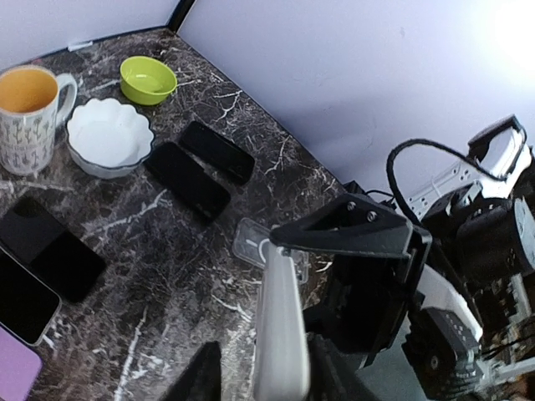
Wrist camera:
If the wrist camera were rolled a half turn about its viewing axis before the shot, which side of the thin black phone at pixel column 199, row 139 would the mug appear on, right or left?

right

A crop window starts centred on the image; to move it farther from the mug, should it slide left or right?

right

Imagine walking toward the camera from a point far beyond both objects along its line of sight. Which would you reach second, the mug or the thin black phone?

the mug

